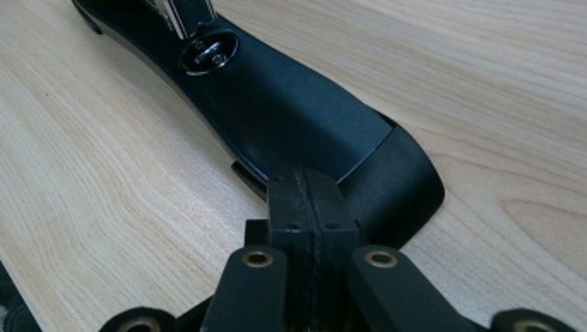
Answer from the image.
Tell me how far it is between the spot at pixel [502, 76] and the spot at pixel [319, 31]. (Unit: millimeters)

80mm.

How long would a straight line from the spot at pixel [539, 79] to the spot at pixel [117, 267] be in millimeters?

173mm.

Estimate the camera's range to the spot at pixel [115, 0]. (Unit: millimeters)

185mm.

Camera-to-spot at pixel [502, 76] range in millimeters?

152mm.

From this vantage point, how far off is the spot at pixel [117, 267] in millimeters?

130mm.

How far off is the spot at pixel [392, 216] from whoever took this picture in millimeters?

120mm.

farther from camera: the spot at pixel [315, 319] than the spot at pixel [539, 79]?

No.

